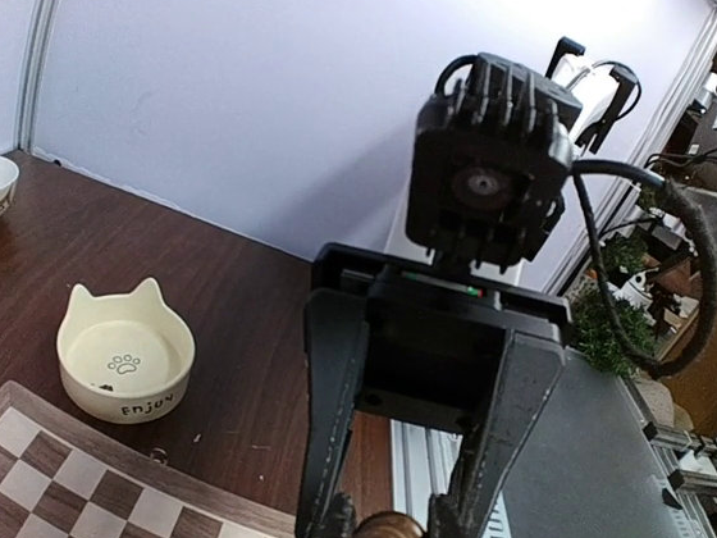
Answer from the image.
Measured from the camera, the spot at [261, 377] is 42.3 cm away.
From the lens, the spot at [270, 510] is about 27.9 cm away.
From the lens, the spot at [224, 461] is about 32.3 cm away.
Of the spot at [127, 287] and the spot at [233, 42], the one farther from the camera is the spot at [233, 42].
In the real scene, the spot at [233, 42] and the spot at [261, 377] are separated by 47.9 cm, point to point.
From where the picture was taken, the spot at [236, 0] is about 53.9 cm away.
In this image, the depth of the spot at [328, 83] is roughly 59.6 cm.
Measured in 3D, the distance from the spot at [236, 0] to the spot at [224, 461] is 59.9 cm.
